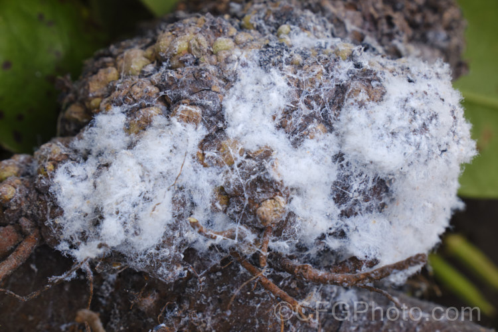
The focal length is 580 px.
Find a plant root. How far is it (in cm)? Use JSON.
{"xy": [340, 277], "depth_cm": 10.1}
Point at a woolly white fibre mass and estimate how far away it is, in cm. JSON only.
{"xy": [304, 166], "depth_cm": 10.5}
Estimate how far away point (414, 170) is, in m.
0.109
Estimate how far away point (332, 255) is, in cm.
11.4
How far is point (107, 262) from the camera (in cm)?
10.7
